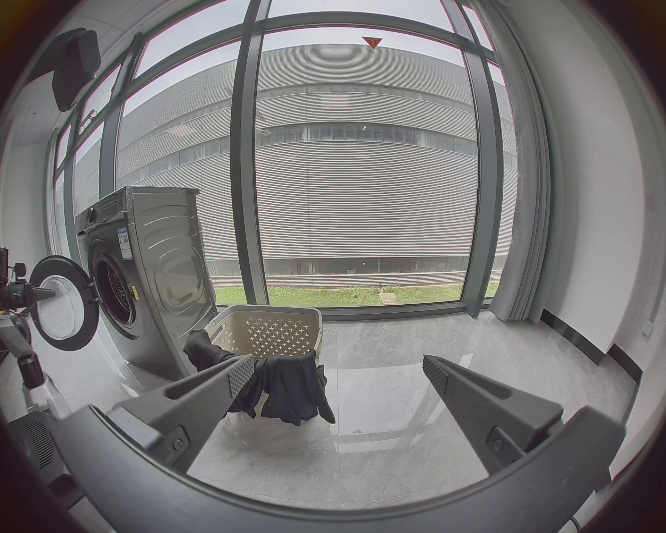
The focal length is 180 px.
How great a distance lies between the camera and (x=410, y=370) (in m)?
0.72

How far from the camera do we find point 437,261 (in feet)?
3.62

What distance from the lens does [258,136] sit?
2.767 ft

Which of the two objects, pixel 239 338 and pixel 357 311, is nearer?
pixel 239 338

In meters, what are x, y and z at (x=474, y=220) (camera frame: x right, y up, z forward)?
(0.955, 0.310, 1.006)

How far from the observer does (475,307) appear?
3.385ft

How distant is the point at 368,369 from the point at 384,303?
522 millimetres

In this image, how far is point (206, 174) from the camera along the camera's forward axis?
899mm

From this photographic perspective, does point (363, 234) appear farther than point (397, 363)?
Yes

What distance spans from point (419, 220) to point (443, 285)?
504mm

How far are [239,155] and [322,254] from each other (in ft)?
2.33

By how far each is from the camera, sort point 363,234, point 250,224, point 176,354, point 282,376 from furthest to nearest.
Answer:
point 363,234 > point 250,224 > point 176,354 > point 282,376

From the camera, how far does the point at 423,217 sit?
101.0 cm

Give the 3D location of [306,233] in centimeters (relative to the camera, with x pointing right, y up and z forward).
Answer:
(-16.0, 19.4, 103.3)

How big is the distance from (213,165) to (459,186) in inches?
60.61

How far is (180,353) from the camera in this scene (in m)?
0.56

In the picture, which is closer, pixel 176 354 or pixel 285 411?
pixel 285 411

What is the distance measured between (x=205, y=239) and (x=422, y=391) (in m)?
1.46

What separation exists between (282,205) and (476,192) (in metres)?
1.25

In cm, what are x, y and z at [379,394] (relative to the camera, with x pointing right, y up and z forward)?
(18.4, -51.5, 62.0)

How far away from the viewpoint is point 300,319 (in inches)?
25.14

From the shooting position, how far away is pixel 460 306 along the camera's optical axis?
1126mm

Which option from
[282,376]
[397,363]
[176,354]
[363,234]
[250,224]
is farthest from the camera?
[363,234]
